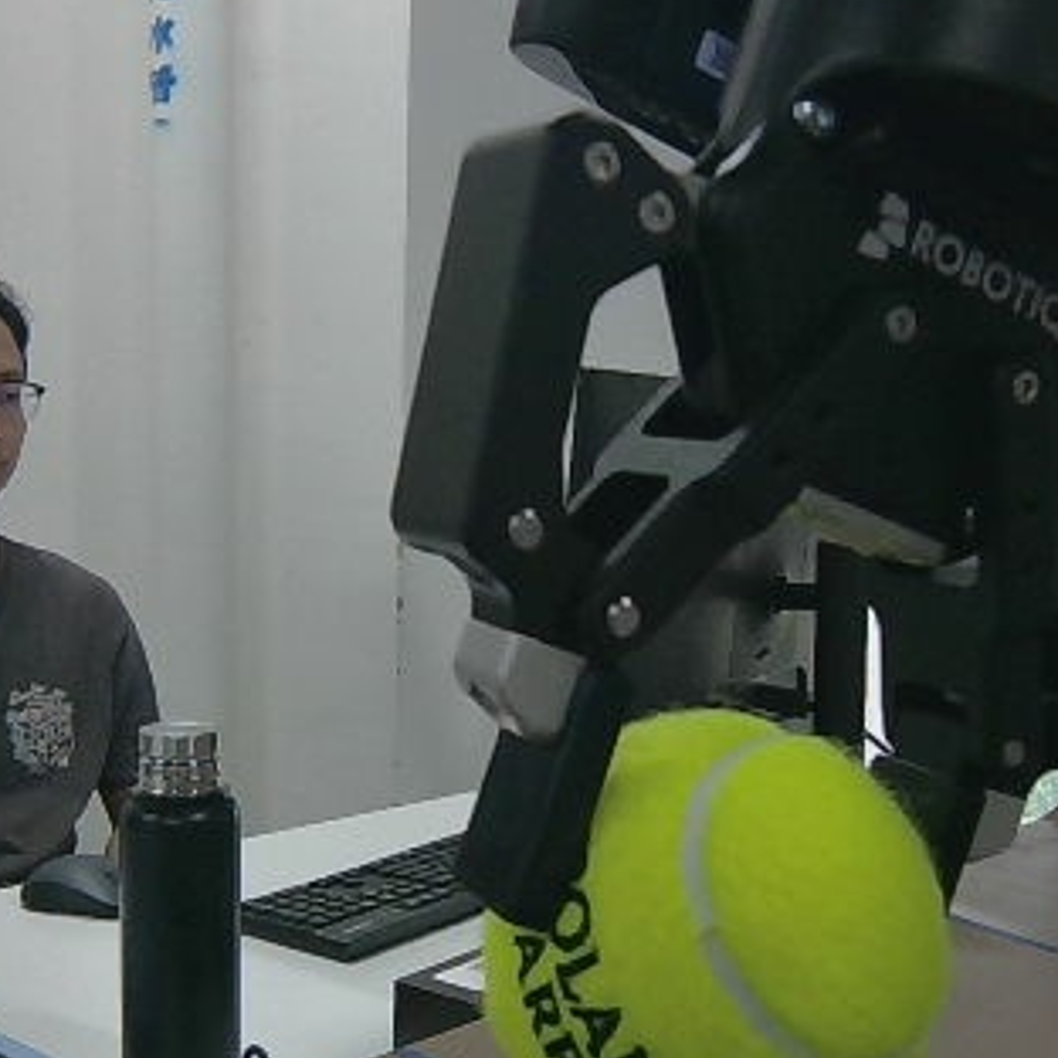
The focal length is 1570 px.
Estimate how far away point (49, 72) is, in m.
2.555
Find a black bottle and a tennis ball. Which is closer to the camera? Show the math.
Black bottle: pixel (178, 822), depth: about 92.0 cm
Tennis ball: pixel (720, 1015), depth: about 19.6 cm
Depths: 19.6 < 92.0
Closer: tennis ball
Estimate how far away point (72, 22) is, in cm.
257.6
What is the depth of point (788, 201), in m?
0.197
